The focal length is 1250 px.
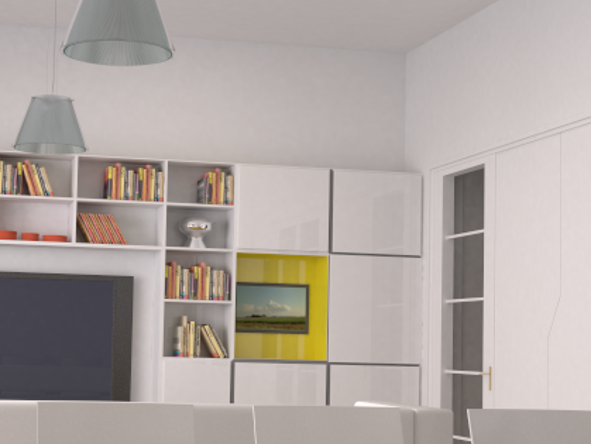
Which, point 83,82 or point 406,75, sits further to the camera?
point 406,75

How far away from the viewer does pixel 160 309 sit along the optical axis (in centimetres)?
914

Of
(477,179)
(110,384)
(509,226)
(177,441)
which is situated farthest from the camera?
(477,179)

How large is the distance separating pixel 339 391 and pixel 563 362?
2252 mm

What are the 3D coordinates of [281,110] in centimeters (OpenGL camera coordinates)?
(-12, 88, -994)

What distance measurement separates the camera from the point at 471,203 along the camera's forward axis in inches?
384

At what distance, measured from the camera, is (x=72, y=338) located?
912 centimetres

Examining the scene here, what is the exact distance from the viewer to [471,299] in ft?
29.4

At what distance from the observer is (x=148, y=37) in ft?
15.6

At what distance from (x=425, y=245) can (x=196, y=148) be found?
75.1 inches

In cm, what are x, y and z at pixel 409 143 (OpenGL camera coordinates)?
(90, 63, -1013)

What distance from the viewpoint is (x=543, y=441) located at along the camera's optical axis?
4.08 meters

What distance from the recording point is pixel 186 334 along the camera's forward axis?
9.23 meters

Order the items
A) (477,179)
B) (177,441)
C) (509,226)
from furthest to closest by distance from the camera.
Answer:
1. (477,179)
2. (509,226)
3. (177,441)

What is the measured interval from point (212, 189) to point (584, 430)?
5.57 metres

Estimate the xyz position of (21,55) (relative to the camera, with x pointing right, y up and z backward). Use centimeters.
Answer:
(-207, 126, -936)

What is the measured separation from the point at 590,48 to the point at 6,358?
178 inches

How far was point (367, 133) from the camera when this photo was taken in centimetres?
1013

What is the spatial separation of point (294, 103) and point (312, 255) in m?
1.27

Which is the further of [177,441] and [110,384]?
[110,384]

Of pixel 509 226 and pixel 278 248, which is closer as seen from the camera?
pixel 509 226

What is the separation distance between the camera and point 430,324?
374 inches

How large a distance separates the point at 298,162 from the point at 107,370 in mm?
2240
